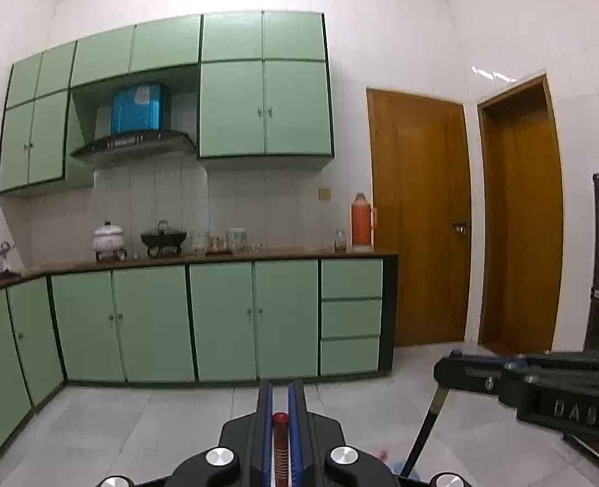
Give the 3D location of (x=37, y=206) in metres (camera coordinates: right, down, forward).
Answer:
(-2.072, -0.398, 2.134)

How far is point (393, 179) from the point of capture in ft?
8.14

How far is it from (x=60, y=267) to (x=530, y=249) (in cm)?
323.9

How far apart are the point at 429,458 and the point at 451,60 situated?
299.6 cm

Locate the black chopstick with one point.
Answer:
[424,432]

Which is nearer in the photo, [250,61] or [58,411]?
[58,411]

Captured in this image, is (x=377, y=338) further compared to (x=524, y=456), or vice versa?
(x=377, y=338)

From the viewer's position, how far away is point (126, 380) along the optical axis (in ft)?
5.82

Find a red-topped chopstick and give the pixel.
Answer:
[281, 480]

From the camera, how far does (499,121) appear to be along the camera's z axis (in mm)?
2390

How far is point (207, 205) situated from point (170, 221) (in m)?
0.29

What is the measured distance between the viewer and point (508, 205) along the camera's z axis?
2.40m

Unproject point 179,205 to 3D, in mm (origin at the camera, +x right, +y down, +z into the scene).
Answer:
(-835, -287, 2292)

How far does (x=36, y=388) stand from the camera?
1362 millimetres

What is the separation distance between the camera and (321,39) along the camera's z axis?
192.1 centimetres

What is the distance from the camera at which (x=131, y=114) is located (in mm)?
1939

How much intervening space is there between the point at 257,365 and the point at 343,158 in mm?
1548

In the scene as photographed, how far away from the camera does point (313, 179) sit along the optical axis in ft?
7.89

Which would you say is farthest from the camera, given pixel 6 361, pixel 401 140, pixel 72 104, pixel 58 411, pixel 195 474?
pixel 401 140
